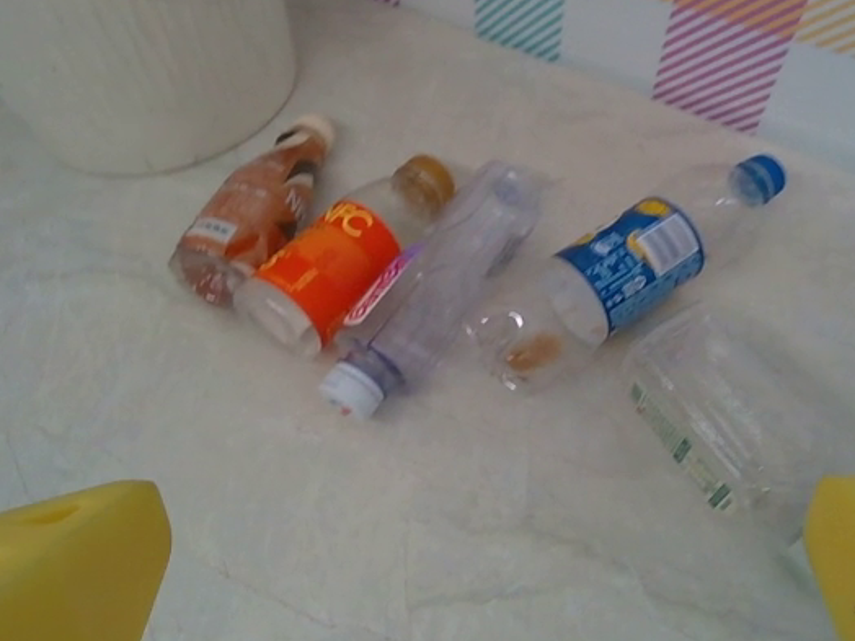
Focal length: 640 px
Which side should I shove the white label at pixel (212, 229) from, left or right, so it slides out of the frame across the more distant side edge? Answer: Left.
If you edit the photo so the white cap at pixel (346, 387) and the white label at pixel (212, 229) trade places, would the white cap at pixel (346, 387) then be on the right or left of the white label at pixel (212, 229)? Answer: Left.
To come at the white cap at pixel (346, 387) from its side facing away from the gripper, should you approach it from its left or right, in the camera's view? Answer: Left.
